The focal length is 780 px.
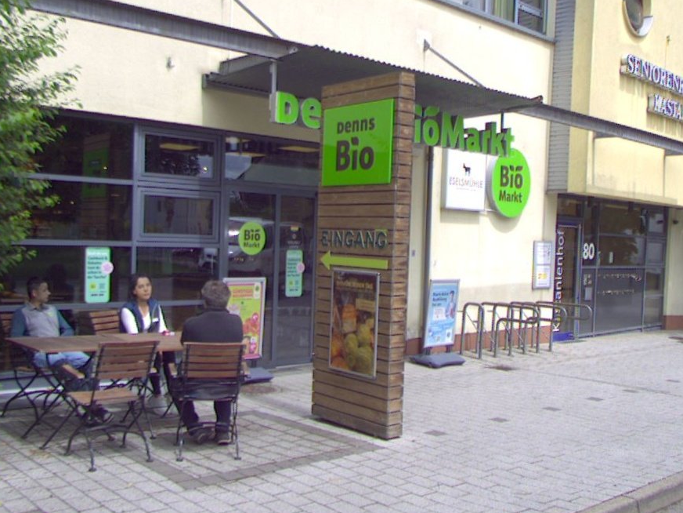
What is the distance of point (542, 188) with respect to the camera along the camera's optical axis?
1375cm

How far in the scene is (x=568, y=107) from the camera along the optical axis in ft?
44.8

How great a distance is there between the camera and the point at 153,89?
8.61m

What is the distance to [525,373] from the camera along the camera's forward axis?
10381 mm

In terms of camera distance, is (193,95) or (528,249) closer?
(193,95)

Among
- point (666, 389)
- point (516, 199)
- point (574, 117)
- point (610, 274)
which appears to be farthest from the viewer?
point (610, 274)

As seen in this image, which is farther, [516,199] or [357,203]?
[516,199]

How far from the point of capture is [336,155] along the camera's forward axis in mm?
7010

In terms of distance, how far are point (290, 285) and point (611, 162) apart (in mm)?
6805

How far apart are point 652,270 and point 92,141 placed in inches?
503

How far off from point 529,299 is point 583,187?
2.07 m

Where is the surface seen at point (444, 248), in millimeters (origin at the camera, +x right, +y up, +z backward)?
(1583, 117, -11945)

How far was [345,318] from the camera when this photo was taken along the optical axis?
6848 millimetres

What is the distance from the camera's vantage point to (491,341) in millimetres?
12785

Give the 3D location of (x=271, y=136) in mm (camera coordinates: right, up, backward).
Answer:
(-876, 1434, -9749)

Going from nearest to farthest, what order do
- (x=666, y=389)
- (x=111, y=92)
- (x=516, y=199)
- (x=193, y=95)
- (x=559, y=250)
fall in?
(x=111, y=92) → (x=193, y=95) → (x=666, y=389) → (x=516, y=199) → (x=559, y=250)

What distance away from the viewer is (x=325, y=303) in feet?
23.2

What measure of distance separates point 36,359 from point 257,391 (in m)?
2.80

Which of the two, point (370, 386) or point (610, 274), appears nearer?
point (370, 386)

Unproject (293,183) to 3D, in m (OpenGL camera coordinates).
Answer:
(-0.62, 0.90, -9.96)

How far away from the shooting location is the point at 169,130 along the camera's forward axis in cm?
883

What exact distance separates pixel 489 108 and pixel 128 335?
619cm

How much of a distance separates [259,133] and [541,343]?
6471 millimetres
